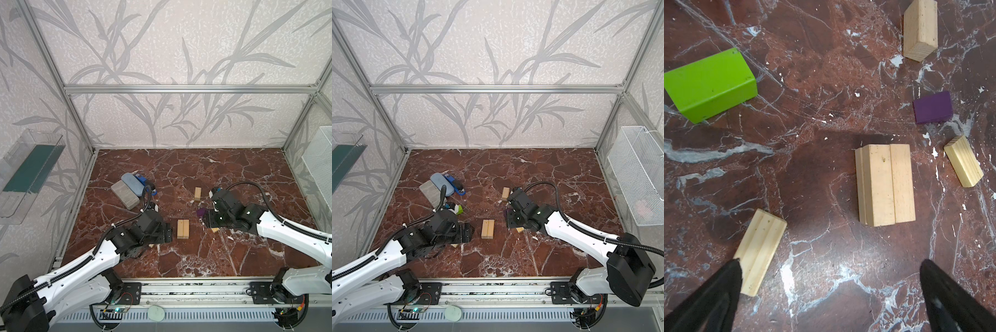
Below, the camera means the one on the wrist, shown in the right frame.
Query: What is the depth value of the loose pale brick @ (759,251) (m)? Roughly is fine. Format: JSON
Result: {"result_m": 0.16}
Query: Which one's nearer, pixel (849,267) or pixel (918,134)? Format: JSON
Result: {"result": "pixel (849,267)"}
Query: Quick one: pixel (959,301) or pixel (787,47), which is farther out from the camera? Format: JSON
Result: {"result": "pixel (787,47)"}
